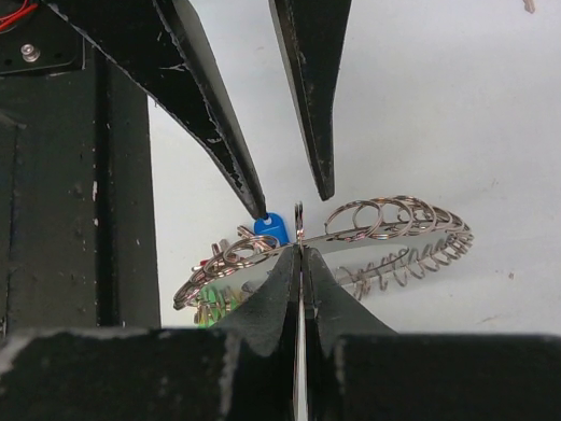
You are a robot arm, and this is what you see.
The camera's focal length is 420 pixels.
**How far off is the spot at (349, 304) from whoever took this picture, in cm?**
approx. 9.2 cm

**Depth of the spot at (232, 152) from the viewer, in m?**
approx. 0.129 m

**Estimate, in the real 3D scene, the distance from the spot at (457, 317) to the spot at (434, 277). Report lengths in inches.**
approx. 1.2 in

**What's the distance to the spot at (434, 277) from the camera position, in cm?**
approx. 29.0 cm

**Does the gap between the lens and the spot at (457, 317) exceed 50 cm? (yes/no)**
no

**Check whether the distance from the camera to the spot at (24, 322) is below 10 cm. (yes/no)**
no

